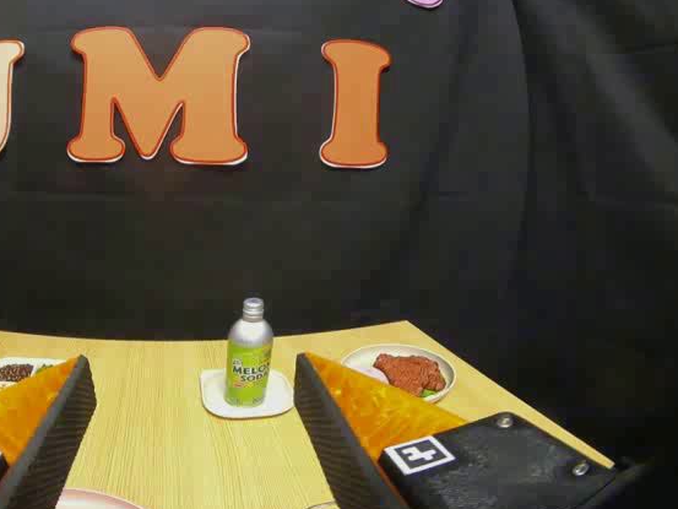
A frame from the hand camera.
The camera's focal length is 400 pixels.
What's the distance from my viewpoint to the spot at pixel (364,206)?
86 cm
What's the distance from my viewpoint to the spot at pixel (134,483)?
34 cm
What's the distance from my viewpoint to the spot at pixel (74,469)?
33 cm
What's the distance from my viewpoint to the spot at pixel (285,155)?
76 cm
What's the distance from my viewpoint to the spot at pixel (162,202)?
70 cm
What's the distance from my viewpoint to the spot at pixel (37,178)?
60 cm
